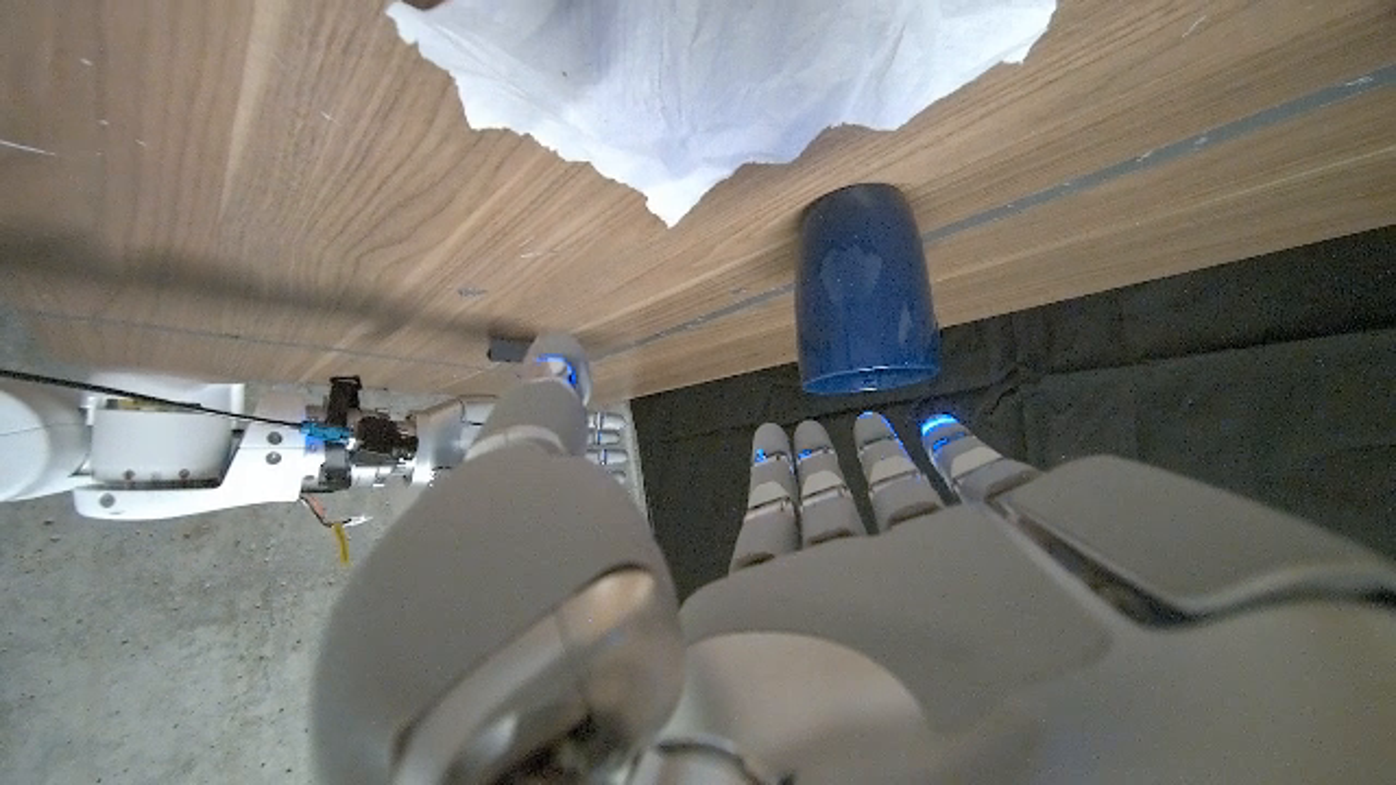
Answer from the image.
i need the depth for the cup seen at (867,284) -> 11.0 inches from the camera.
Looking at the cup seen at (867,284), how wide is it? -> About 3.0 inches.
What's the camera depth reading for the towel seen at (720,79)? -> Its depth is about 7.9 inches.
